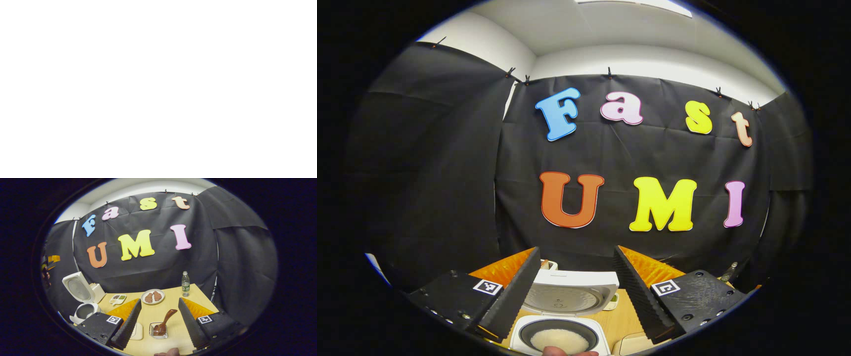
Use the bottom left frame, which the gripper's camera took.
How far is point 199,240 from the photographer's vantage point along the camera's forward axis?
751 millimetres

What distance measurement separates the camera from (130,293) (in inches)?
29.09

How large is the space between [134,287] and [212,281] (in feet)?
3.187

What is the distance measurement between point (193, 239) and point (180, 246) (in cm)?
18.9

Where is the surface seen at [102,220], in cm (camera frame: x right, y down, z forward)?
(-72.8, -69.7, 62.4)

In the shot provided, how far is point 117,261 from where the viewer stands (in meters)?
0.776

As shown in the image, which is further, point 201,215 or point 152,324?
point 201,215

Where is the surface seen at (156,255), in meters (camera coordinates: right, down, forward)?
(-0.021, -0.154, 0.783)

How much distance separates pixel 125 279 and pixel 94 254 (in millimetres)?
540

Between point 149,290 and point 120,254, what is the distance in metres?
0.520

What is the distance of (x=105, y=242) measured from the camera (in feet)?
2.335

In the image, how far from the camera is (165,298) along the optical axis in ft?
1.970

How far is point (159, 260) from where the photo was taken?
2.601 feet

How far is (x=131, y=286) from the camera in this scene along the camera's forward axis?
2.739ft

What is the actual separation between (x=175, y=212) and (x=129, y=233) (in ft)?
1.946

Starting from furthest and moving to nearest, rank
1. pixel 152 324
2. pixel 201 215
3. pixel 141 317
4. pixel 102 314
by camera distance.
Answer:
pixel 201 215 → pixel 141 317 → pixel 152 324 → pixel 102 314

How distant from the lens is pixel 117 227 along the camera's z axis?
2.282 ft

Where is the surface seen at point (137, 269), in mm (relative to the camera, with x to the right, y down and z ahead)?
(-222, 6, 804)

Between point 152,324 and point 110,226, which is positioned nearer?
point 152,324

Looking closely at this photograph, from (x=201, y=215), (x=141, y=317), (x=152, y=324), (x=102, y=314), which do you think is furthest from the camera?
(x=201, y=215)

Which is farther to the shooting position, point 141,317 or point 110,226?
point 110,226

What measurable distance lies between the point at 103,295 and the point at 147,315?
61.2cm

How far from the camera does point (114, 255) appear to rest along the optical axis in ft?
2.492
